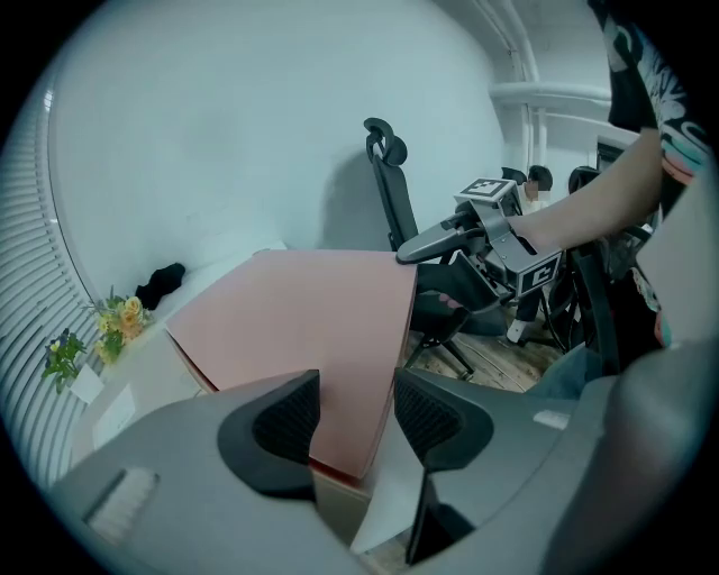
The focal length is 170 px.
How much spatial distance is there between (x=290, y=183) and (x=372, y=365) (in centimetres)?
73.3

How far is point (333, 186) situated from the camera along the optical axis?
692 millimetres

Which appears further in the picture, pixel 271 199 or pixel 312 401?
pixel 271 199

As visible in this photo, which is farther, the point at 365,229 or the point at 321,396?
the point at 365,229

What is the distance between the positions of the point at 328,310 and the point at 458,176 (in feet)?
4.887

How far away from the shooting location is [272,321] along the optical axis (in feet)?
0.411

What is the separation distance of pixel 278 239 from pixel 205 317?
24.08 inches

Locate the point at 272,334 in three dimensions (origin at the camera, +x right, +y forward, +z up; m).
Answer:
(-0.067, 0.119, -0.038)

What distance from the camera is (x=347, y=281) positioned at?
0.490 feet

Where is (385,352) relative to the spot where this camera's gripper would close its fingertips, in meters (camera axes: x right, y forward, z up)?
(0.009, -0.002, 0.008)

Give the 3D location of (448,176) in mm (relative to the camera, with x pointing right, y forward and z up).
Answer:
(638, 1016, 774)

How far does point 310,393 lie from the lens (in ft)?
0.264

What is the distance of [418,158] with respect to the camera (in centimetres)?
83.4

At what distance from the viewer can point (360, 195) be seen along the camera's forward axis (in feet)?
2.541

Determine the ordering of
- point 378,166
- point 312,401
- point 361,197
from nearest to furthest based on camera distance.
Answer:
point 312,401
point 378,166
point 361,197

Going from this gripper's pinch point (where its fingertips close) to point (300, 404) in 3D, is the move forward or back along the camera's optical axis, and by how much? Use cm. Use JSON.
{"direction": "back", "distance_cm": 3.9}

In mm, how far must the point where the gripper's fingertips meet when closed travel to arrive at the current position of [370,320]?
29

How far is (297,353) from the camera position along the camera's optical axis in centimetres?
11.0

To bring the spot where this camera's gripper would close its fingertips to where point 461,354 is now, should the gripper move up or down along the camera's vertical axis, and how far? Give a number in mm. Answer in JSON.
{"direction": "down", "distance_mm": 351}

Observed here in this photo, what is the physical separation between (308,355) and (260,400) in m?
0.056

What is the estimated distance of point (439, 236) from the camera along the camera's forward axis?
0.182 m

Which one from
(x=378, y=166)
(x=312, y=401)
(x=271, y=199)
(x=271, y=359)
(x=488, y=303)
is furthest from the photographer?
(x=271, y=199)

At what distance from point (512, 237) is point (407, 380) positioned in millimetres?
186

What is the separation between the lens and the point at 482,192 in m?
0.170

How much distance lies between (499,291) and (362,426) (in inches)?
8.10

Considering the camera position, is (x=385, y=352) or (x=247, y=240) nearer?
(x=385, y=352)

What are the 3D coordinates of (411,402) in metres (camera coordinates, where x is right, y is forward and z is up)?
(0.028, 0.079, -0.064)
